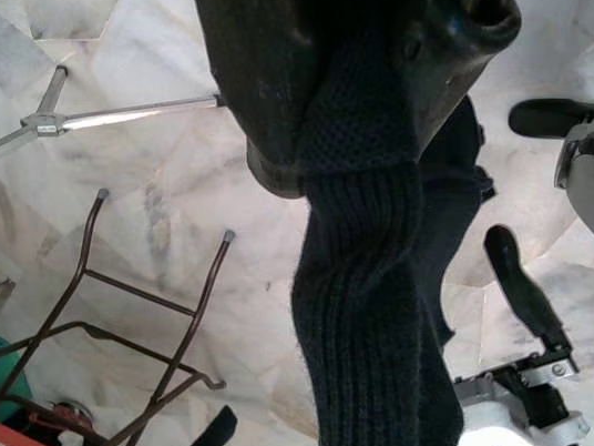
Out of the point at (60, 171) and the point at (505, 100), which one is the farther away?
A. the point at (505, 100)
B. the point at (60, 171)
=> B
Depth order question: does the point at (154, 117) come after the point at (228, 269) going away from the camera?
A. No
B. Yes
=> A
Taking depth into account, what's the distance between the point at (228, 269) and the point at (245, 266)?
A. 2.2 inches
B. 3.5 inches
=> A
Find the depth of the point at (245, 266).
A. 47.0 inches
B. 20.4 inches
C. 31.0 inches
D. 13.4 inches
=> A
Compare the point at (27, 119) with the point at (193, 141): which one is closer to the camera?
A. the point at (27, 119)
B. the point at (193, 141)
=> A
